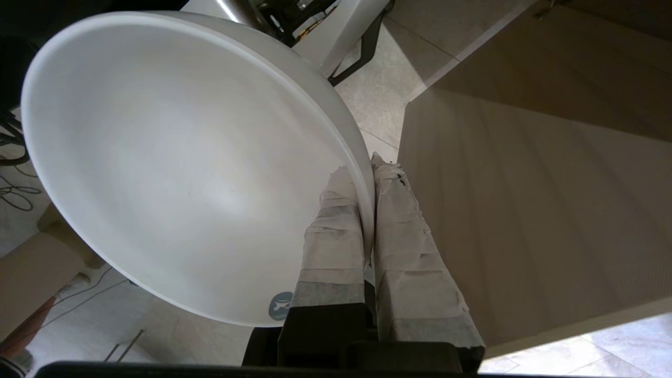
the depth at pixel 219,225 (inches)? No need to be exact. approximately 8 inches
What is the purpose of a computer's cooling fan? A cooling fan moves air through the computer to carry heat away from its components.
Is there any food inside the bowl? No, the bowl is empty.
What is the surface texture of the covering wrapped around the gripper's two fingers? The covering is wrinkled and layered, resembling overlapping strips of tape.
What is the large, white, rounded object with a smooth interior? A white bowl.
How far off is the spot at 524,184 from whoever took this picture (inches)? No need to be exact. approximately 15 inches
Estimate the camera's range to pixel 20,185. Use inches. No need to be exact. approximately 58 inches
